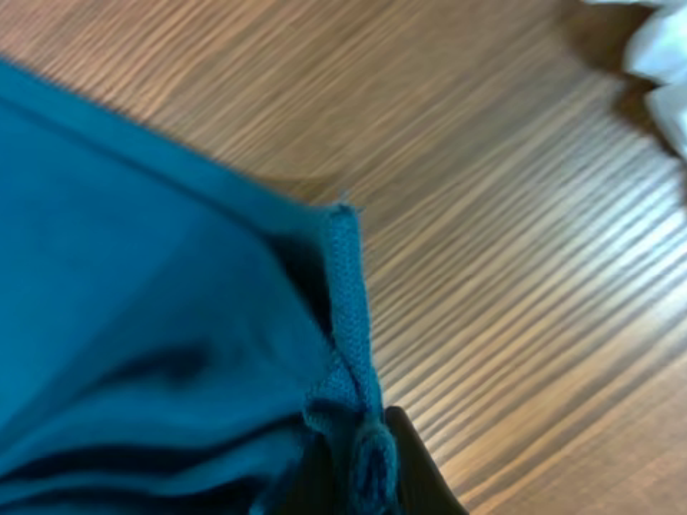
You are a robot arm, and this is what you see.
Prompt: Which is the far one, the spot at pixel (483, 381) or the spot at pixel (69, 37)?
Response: The spot at pixel (483, 381).

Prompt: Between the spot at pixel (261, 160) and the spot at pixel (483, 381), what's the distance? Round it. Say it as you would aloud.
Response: Fifteen centimetres.

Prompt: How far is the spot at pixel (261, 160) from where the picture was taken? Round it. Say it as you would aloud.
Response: Twenty-one centimetres.

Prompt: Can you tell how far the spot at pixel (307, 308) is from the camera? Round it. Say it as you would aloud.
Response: Twenty-two centimetres.

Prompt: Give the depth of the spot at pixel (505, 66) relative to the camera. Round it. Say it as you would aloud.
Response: Twenty centimetres.

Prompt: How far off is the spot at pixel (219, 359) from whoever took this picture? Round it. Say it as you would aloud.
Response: Twenty-three centimetres.

